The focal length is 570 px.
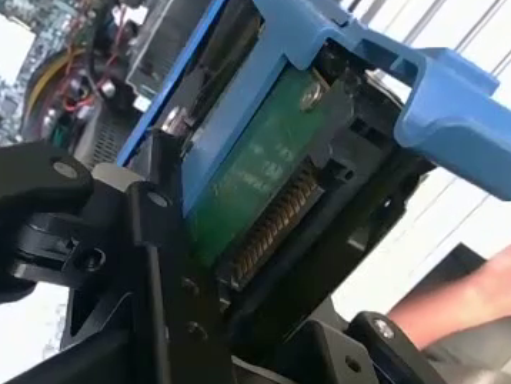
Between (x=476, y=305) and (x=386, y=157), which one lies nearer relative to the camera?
(x=386, y=157)

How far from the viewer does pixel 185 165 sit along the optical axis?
13.7cm

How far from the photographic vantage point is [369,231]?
0.340ft

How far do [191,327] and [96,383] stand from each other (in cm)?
1.6

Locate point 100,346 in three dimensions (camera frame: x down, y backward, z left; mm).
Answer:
(22, -79, 22)

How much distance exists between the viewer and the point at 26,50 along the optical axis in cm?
40.1

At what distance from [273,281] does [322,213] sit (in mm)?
16

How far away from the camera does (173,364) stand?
73 millimetres

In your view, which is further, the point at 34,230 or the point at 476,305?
the point at 476,305

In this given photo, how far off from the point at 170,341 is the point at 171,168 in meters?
0.065

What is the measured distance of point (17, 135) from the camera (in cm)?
43.4

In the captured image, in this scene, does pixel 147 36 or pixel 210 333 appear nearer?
pixel 210 333

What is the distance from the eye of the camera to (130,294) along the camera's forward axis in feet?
0.294

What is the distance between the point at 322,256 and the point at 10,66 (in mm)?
373

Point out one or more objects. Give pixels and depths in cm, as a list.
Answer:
- disk [264, 170]: 11.2 cm

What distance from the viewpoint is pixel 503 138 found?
0.093m

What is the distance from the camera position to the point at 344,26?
11.7 cm

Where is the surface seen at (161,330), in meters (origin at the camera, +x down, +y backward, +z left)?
(0.019, -0.078, 0.013)
